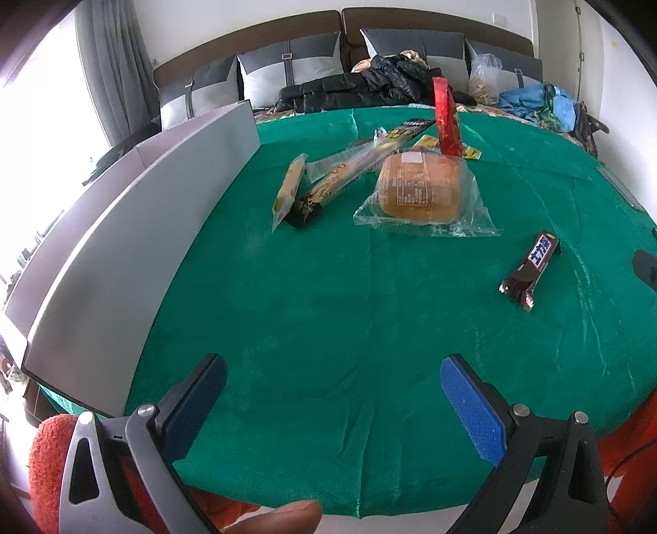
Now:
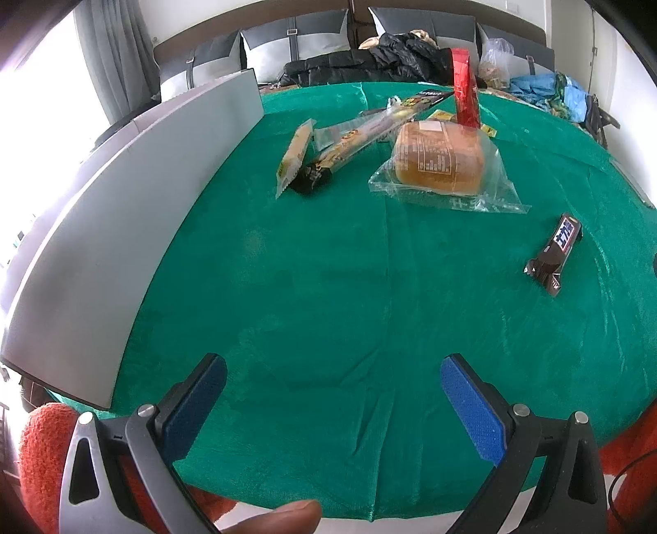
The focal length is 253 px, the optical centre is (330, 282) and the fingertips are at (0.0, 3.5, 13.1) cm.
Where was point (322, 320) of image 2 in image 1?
[312, 340]
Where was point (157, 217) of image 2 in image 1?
[164, 247]
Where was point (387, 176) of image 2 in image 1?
[371, 210]
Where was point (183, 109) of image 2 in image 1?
[185, 144]
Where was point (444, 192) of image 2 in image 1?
[421, 222]
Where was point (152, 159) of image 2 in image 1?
[159, 194]
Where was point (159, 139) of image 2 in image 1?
[165, 175]
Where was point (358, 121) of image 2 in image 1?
[347, 153]
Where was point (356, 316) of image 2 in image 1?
[341, 336]
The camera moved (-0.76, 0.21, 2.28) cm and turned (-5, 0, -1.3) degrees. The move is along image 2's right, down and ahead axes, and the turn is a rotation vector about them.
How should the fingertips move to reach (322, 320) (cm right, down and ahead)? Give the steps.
Match in image 1: (312, 340)
Lens distortion: small
With the camera's turn undone = (312, 340) rotated by (5, 0, 1.3) degrees = (311, 317)
Parallax in x = 311 - 322 = -11 px
Pixels from centre = 311 - 330 = -19 px
Depth = (focal length * move right - pixels from centre * move ahead) / parallax = (253 * (-0.76) - (-19) * 2.28) / (-11) = (-192.28 - (-43.32)) / (-11) = -148.96 / (-11) = 13.5 cm
Right of the camera = (x - centre x) * depth / focal length = (322 - 330) * 13.5 / 253 = -0.4 cm
Down from the camera = (y - centre y) * depth / focal length = (320 - 282) * 13.5 / 253 = 2.0 cm
Offset = (right, down, depth) - fingertips = (-0.4, 2.0, 13.5) - (0.0, 3.5, 13.1) = (-0.4, -1.5, 0.4) cm
Between the fingers? maybe
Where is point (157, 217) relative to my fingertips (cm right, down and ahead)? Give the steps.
Match in image 1: (164, 247)
Lens distortion: too large to triangulate
Estimated depth ~ 17.9 cm
Right of the camera ~ -15.3 cm
Down from the camera ~ -5.7 cm
Offset = (right, down, depth) - fingertips = (-15.3, -5.7, 17.9) - (0.0, 3.5, 13.1) = (-15.3, -9.2, 4.8) cm
Between the fingers? no
